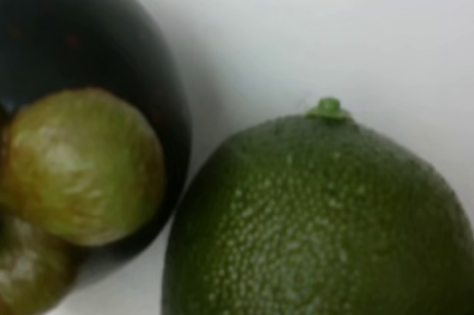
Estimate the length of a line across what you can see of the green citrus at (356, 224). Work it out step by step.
True span: about 5.2 cm
Edges: (172, 224), (469, 224)
Apparent span = 469 - 172 = 297 px
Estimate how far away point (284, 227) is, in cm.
7.9
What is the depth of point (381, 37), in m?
0.124
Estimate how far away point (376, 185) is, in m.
0.079
